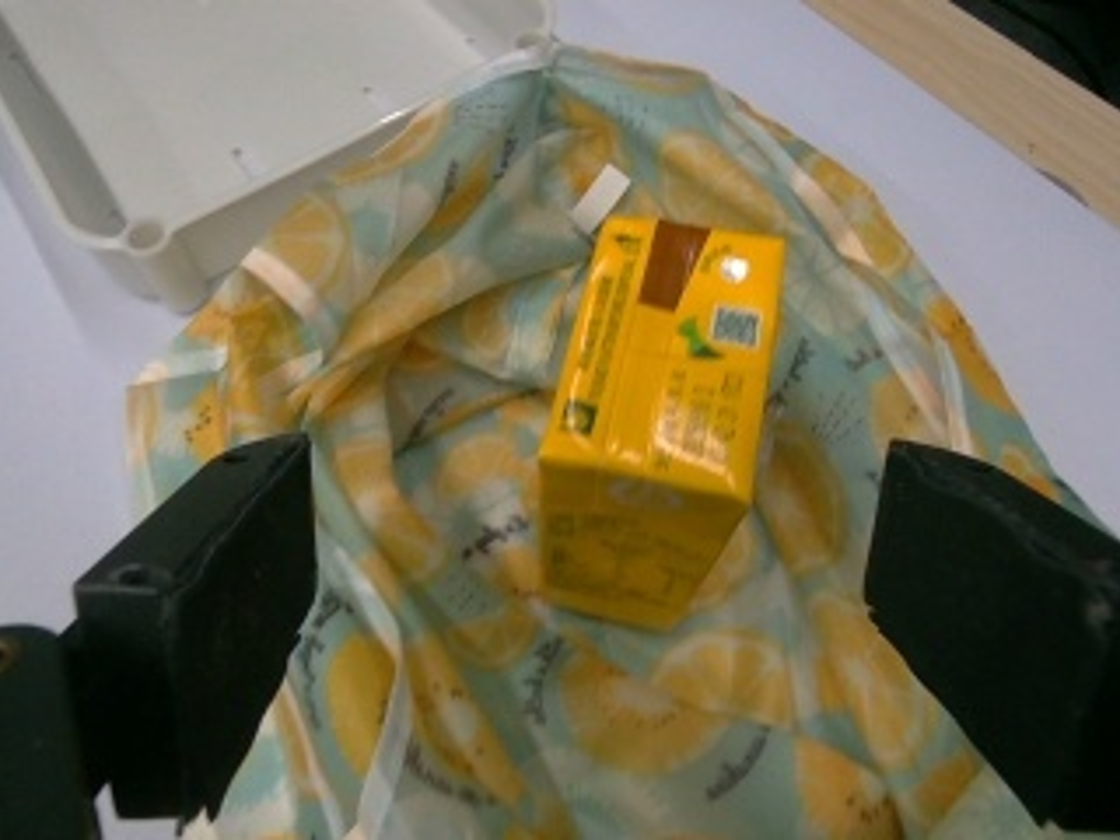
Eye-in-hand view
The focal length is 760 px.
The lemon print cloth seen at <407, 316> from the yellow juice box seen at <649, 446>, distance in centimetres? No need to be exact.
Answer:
It's about 11 cm.
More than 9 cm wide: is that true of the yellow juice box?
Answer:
No.
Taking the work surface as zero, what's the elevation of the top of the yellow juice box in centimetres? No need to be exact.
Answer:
It reaches 11 cm.
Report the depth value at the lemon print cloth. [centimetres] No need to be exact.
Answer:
It's roughly 23 cm from the lens.
